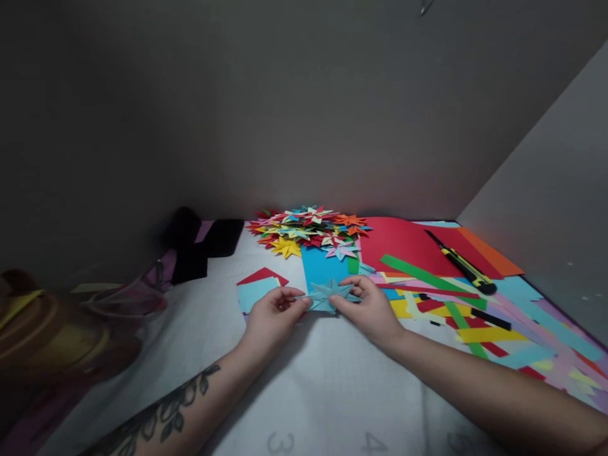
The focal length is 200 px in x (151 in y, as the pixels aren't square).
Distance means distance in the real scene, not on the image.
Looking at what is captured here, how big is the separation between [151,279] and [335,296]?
1.196ft

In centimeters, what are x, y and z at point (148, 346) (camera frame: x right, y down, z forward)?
(-22.7, 23.1, 30.9)

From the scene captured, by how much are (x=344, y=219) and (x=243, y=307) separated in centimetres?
34.3

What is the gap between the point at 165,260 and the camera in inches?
18.17

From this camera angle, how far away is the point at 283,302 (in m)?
0.326

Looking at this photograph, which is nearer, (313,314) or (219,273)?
(313,314)

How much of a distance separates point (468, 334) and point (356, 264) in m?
0.231

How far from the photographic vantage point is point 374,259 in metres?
0.435

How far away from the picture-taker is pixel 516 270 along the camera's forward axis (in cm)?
40.2

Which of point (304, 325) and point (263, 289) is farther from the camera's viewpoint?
point (263, 289)

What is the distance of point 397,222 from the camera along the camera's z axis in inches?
21.30

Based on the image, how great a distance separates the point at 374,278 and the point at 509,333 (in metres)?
0.236

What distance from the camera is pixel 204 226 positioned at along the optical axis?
57.5 cm

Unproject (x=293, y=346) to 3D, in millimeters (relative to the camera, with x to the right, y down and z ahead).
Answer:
(-15, 235, 298)

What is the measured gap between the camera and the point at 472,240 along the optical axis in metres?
0.496

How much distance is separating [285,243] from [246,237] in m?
0.121

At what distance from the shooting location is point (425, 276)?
1.285 feet

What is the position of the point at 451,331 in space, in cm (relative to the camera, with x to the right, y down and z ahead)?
(24.0, 22.6, 30.8)

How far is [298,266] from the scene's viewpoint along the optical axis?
435 millimetres

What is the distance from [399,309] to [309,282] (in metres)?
0.173

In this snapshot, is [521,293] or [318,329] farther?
[521,293]
